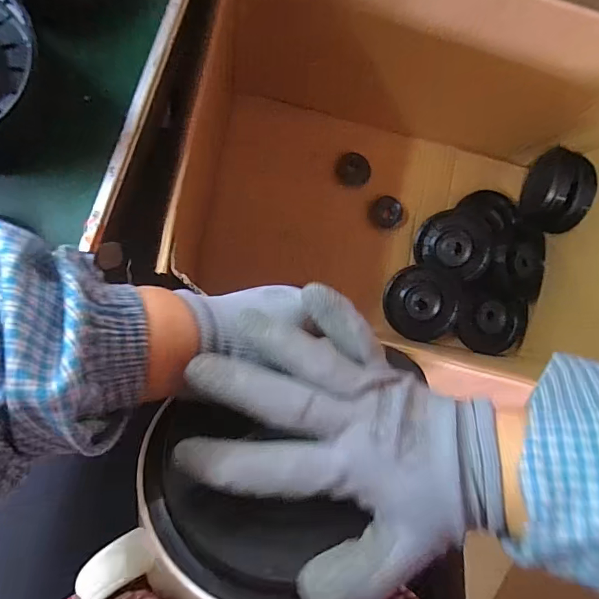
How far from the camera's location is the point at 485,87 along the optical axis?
2.650 ft

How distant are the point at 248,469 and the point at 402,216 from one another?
721 millimetres

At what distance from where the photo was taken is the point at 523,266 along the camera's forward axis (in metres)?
0.833

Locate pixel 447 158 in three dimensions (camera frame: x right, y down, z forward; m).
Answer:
(0.290, -0.275, 0.838)

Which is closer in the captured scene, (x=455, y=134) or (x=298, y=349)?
(x=298, y=349)

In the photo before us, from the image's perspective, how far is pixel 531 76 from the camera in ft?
2.474

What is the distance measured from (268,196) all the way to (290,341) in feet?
2.121

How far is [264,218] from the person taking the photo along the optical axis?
82.0 centimetres

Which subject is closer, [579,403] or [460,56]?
[579,403]

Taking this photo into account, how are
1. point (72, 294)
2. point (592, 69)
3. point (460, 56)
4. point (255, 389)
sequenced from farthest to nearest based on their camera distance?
1. point (460, 56)
2. point (592, 69)
3. point (255, 389)
4. point (72, 294)

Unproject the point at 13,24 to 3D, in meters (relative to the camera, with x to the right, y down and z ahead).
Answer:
(-0.224, -0.215, 0.335)

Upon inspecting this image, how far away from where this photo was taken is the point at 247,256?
80.8cm

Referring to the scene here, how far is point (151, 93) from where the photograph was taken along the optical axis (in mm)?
405

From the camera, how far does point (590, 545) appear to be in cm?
17.9

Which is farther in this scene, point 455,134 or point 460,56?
point 455,134

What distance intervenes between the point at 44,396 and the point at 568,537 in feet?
0.708

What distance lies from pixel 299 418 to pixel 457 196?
2.532 feet

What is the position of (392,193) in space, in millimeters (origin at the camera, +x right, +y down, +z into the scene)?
(180, -205, 830)

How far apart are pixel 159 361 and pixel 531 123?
854 millimetres

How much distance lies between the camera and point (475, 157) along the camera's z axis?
0.850m

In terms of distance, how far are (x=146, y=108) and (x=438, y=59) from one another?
632mm

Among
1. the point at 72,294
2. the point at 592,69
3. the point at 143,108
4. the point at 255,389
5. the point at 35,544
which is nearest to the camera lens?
the point at 72,294

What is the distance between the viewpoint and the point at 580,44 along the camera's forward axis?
68.2 centimetres
